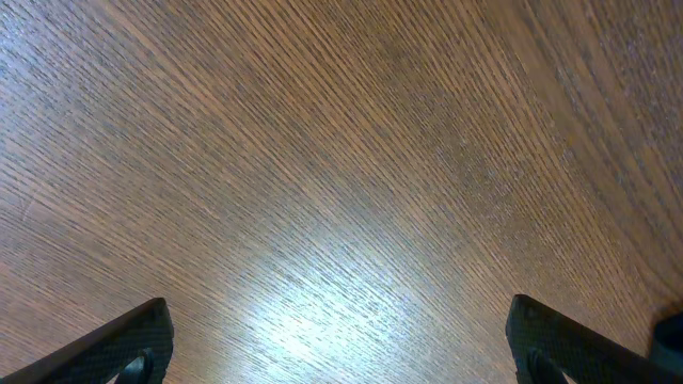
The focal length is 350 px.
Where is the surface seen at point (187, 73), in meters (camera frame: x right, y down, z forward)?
(-0.056, -0.043, 0.123)

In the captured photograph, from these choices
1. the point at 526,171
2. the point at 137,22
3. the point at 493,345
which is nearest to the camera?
the point at 137,22

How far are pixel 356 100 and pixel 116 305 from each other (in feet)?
0.485

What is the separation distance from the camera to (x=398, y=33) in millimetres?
125

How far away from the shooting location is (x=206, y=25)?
0.118 m

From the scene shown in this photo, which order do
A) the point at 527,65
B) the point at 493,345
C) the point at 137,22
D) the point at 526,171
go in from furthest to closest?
the point at 493,345 → the point at 526,171 → the point at 527,65 → the point at 137,22

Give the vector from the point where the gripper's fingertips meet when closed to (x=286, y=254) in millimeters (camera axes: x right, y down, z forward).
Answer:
(-25, -5, 67)

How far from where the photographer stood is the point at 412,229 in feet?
0.537

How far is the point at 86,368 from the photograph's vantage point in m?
0.065

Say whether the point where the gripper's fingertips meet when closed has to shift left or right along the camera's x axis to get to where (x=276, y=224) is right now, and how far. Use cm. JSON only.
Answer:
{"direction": "left", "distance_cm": 2.8}

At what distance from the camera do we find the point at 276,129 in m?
0.136

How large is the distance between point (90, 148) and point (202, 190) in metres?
0.043

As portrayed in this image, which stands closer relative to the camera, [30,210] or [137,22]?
[137,22]

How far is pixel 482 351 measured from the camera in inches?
8.20

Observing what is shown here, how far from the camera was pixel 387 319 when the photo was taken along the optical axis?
187 millimetres

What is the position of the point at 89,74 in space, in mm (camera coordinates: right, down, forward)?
(-89, -42, 120)

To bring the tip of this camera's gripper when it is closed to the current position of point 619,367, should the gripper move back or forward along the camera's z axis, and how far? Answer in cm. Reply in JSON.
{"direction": "back", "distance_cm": 3.6}

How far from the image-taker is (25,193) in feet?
0.446

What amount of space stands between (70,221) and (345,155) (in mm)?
118

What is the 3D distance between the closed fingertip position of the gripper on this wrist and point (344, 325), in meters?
0.098

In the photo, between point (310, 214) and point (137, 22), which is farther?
point (310, 214)

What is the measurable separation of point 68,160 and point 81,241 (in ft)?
0.123

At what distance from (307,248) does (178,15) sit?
0.343 feet

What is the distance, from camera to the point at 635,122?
0.152 meters

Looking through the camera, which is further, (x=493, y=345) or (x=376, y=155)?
(x=493, y=345)

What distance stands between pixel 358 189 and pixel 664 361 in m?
0.241

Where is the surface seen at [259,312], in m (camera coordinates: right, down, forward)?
(-0.042, 0.061, 0.175)
